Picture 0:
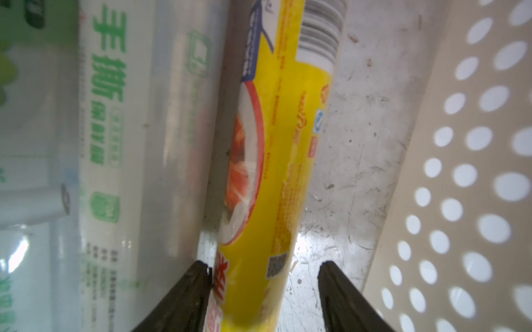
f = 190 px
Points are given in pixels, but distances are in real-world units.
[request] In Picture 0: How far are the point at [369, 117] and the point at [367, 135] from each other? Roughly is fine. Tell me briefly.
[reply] Somewhere around 0.01 metres.
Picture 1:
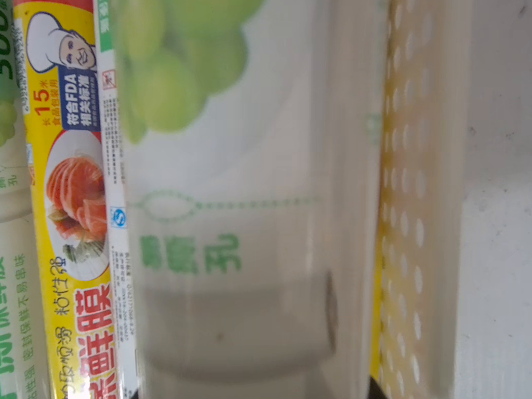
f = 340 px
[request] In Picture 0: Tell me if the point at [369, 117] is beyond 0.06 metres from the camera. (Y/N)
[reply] Y.
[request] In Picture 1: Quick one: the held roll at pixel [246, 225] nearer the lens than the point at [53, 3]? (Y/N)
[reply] Y.
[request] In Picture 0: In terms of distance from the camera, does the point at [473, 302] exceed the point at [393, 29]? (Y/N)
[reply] N.
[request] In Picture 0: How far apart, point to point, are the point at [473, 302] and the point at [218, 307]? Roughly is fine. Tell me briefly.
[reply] Just about 0.10 metres.
